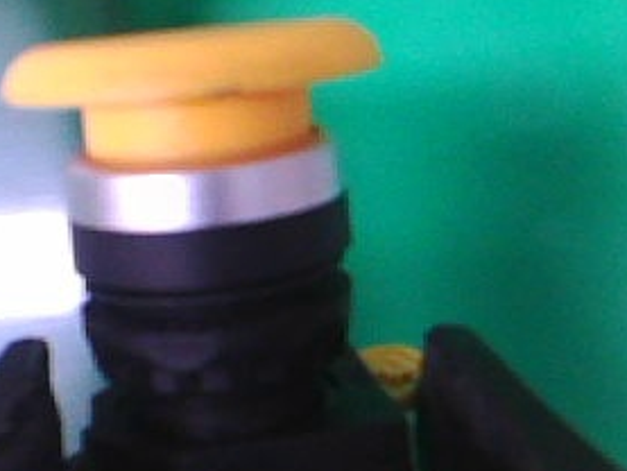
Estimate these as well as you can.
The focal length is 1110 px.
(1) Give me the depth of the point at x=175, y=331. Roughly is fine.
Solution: roughly 10 centimeters
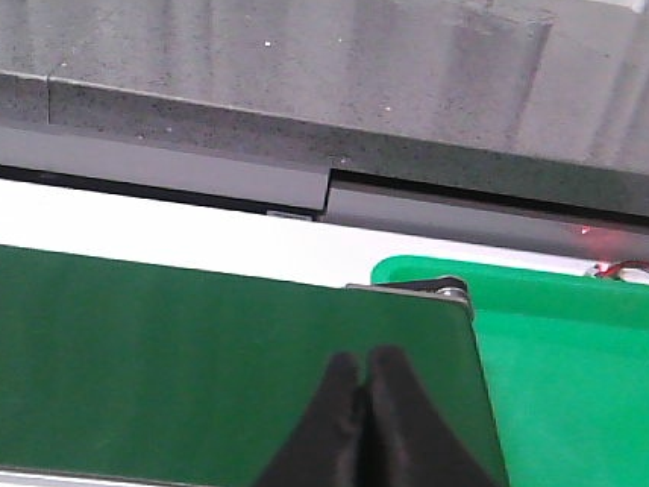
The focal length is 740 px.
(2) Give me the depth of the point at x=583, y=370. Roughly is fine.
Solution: roughly 52 centimeters
